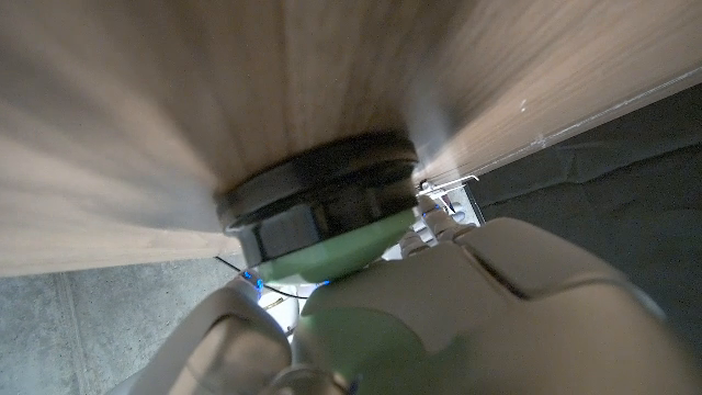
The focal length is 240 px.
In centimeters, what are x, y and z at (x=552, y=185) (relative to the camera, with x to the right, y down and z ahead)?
(53.3, -4.3, 62.9)

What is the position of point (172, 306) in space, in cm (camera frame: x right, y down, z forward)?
(-55.6, 30.3, 78.4)

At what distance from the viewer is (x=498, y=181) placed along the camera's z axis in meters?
0.786

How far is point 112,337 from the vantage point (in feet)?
2.374

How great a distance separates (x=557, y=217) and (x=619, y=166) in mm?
186

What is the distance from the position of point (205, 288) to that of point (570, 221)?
1082 mm

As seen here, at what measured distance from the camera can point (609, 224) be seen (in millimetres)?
537

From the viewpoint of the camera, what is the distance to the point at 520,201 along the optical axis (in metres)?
0.734

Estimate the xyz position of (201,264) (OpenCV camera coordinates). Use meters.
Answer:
(-0.496, 0.192, 0.839)

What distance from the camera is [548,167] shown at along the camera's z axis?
2.035ft

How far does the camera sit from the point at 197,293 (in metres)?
0.811

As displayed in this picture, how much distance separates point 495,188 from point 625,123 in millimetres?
366

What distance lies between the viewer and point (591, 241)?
583 mm

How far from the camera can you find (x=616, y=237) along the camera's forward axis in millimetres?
530

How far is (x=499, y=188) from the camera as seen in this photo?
0.791 m
